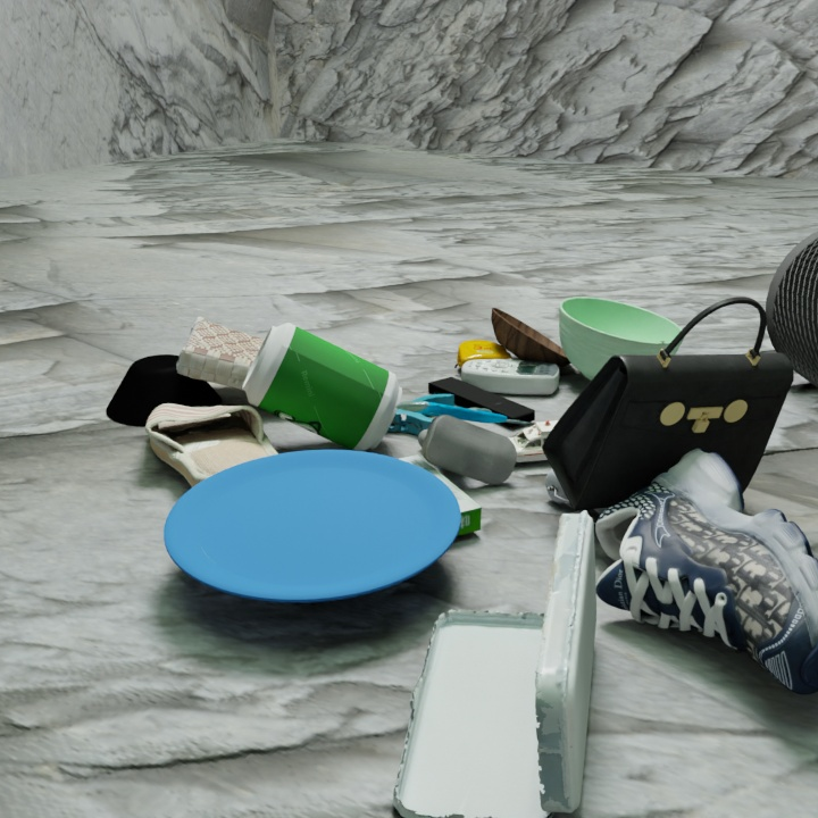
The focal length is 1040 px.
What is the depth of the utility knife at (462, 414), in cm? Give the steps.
Edge pixels: (397, 409), (524, 420)
Real size across the view: about 12.4 cm
Size in pixels = sqrt((524 - 397)^2 + (420 - 409)^2) = 127 px
Distance from the camera = focal length * real size / size in pixels = 1040 * 12.4 / 127 = 101.5 cm
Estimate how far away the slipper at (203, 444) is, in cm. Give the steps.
Edge pixels: (150, 448), (275, 448)
Real size across the view: about 11.8 cm
Size in pixels = 275 - 150 = 125 px
Distance from the camera = focal length * real size / size in pixels = 1040 * 11.8 / 125 = 98.2 cm
